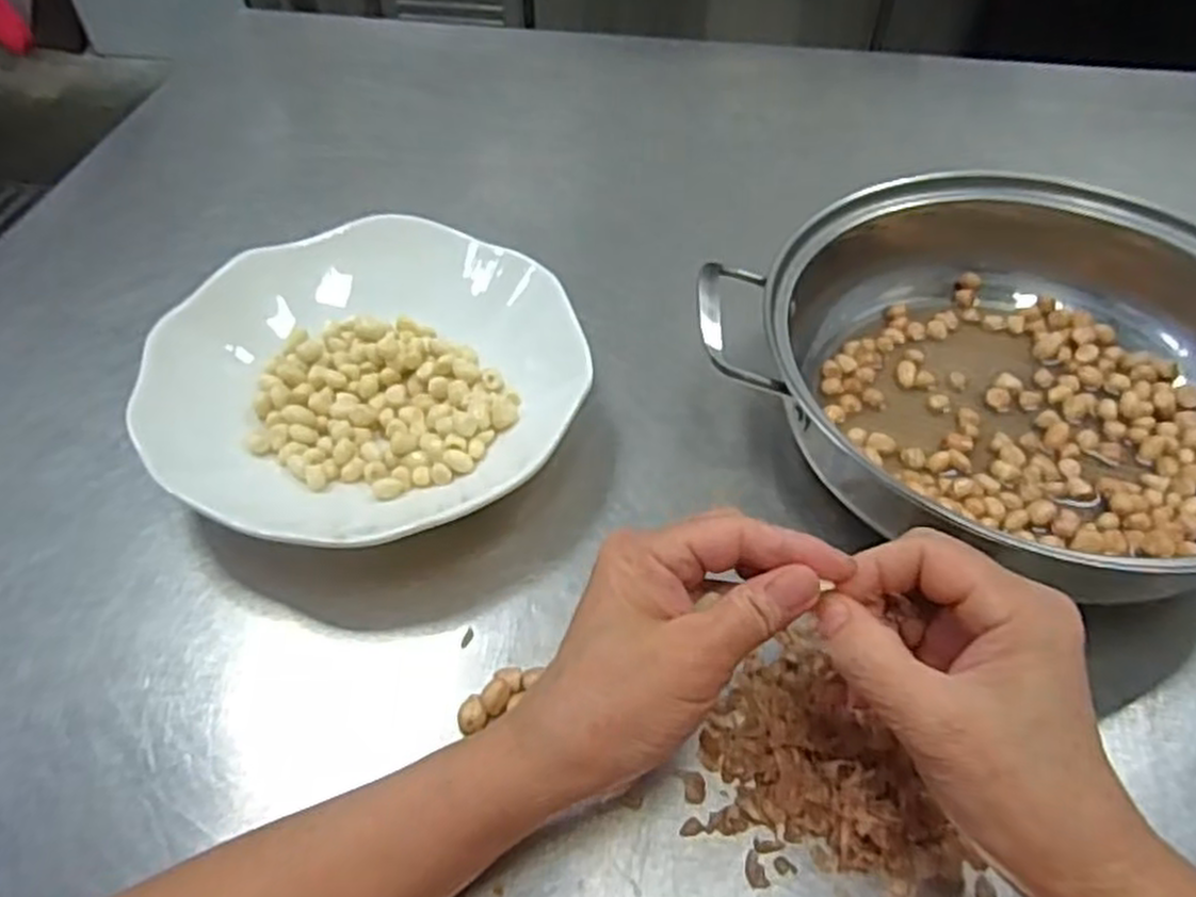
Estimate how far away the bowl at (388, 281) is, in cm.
44.8
